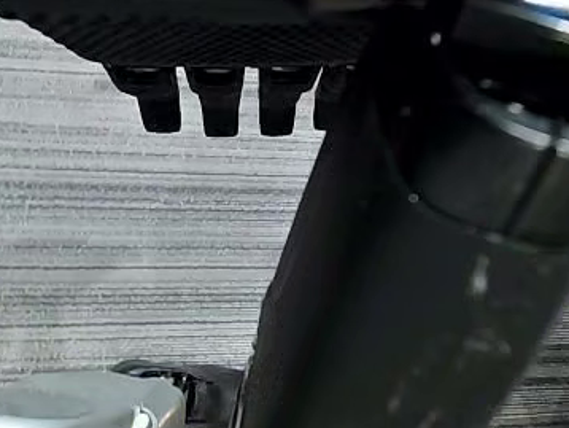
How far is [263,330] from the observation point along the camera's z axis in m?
0.07

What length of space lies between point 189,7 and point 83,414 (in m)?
0.20

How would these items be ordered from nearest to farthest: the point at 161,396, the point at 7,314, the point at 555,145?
the point at 555,145, the point at 161,396, the point at 7,314

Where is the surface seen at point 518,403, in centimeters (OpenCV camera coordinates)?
(28.4, 22.8, 61.3)

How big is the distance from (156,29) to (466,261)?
0.05 metres

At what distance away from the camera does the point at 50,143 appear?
1.866ft

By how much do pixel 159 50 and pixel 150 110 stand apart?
73mm

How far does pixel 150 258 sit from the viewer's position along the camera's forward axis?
0.56m

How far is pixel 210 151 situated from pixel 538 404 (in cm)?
50.8

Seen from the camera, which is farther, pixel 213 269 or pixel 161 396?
pixel 213 269

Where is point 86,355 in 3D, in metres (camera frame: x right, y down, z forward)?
(-0.217, 0.156, 0.527)

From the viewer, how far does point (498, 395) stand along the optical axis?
58 mm

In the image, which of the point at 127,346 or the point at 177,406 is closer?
the point at 177,406

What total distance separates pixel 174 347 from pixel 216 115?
1.428 feet

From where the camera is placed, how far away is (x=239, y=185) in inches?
23.69

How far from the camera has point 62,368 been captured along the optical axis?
0.52m

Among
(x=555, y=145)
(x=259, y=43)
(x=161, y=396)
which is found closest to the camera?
(x=555, y=145)

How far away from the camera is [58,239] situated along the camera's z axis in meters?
0.55

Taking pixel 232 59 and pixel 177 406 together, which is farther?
pixel 177 406

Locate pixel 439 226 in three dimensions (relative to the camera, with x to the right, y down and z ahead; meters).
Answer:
(0.015, 0.001, 0.049)

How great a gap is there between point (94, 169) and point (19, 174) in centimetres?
8.6

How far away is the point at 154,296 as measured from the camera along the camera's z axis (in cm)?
55.3

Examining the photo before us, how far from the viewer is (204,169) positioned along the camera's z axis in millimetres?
598
